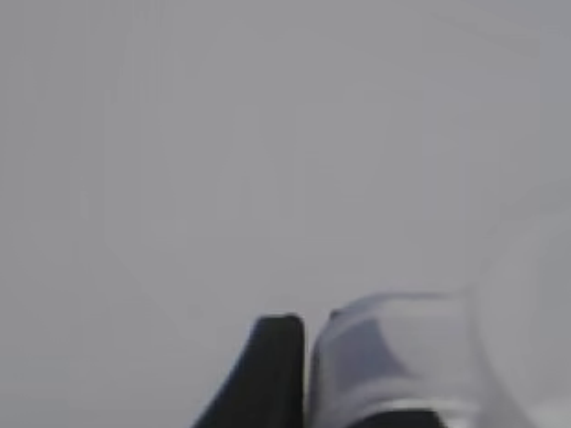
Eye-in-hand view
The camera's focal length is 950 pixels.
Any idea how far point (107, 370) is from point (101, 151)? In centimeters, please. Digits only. 9.2
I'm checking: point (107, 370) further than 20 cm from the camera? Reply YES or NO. YES
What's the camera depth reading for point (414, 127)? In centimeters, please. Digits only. 35.8
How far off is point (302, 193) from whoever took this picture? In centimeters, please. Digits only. 36.2
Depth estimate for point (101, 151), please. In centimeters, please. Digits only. 34.3
